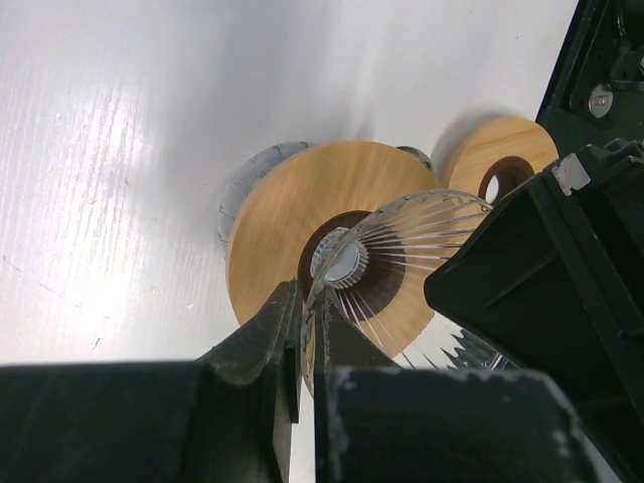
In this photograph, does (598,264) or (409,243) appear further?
(409,243)

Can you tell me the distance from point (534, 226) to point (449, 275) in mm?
44

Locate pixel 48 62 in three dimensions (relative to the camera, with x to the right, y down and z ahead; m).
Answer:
(-0.148, -0.098, 0.208)

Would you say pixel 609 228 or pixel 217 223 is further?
pixel 217 223

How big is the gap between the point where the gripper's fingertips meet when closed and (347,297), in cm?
5.5

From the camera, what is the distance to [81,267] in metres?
0.241

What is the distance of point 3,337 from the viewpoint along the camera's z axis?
236 millimetres

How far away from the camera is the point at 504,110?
32.6 cm

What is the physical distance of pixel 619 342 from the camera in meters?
0.090

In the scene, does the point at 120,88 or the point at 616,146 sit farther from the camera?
the point at 120,88

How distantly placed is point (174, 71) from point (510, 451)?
0.256 meters

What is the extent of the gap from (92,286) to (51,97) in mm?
112

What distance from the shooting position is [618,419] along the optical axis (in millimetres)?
97

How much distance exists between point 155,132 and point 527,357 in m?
0.226

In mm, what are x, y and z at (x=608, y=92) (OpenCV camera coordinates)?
(261, -142, 360)

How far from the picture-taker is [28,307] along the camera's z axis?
0.776 feet

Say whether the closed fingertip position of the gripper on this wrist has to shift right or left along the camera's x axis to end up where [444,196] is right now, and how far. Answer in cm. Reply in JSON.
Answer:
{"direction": "right", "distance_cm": 5.0}

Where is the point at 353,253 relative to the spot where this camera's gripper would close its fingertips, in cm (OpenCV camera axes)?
(1.9, -1.2, 5.2)

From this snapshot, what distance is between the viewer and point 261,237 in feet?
0.551

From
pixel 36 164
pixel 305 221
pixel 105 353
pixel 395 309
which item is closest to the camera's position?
pixel 305 221

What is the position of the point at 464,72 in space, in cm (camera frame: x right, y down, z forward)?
(10.7, -13.3, 30.3)

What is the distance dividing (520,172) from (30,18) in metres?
0.340

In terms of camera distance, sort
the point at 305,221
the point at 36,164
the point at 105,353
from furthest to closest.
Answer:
the point at 105,353, the point at 36,164, the point at 305,221

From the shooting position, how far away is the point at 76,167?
22.6cm

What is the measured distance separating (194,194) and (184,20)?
0.102 m

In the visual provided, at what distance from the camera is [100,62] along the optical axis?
0.710 ft

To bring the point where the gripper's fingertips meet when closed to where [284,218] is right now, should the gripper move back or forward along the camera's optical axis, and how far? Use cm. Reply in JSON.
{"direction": "forward", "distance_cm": 2.0}
